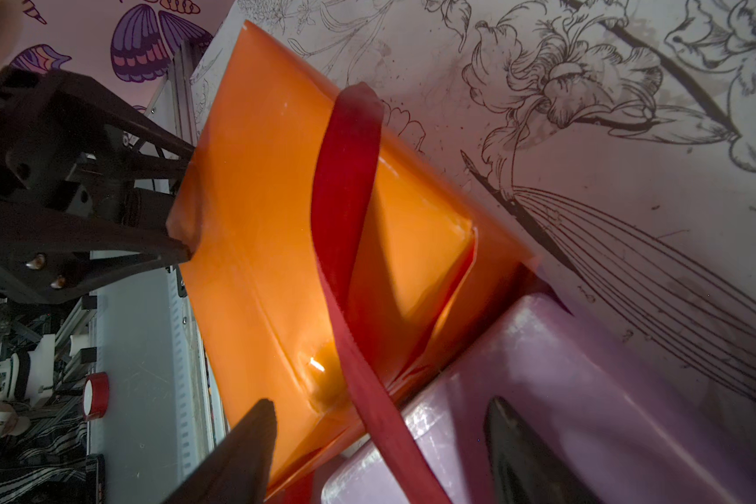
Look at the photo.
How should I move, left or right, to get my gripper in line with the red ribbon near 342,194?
left
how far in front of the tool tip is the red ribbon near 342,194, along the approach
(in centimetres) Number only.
3.4
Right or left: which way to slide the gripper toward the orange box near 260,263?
left
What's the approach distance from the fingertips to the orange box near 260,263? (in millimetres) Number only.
51
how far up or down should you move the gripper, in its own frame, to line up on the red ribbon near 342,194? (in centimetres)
up: 5.8
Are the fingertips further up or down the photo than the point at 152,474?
up
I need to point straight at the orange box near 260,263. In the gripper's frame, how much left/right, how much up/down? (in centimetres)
left: 5.3, then up: 2.3
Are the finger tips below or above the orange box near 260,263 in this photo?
below
